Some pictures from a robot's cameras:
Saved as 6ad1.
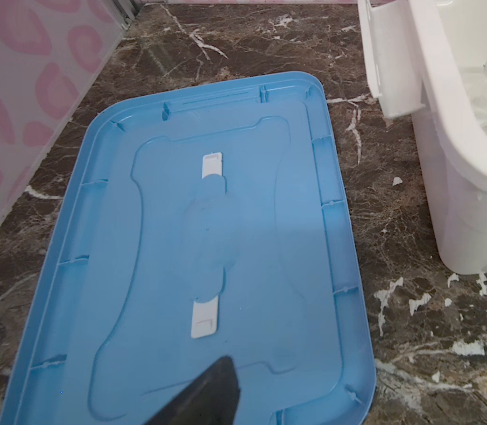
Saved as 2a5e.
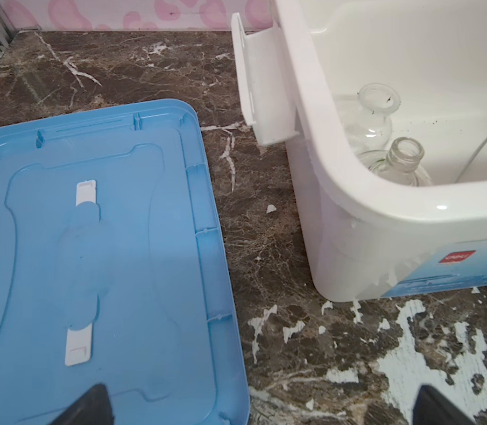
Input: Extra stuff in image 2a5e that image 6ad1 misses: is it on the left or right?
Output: right
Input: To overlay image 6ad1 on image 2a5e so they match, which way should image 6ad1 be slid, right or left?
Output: left
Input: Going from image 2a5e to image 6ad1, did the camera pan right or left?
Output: left
